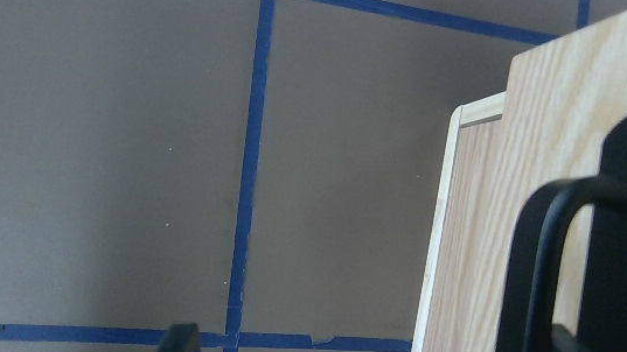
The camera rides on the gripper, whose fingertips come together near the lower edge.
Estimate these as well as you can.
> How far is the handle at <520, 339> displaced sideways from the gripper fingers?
That's 3.7 centimeters right.
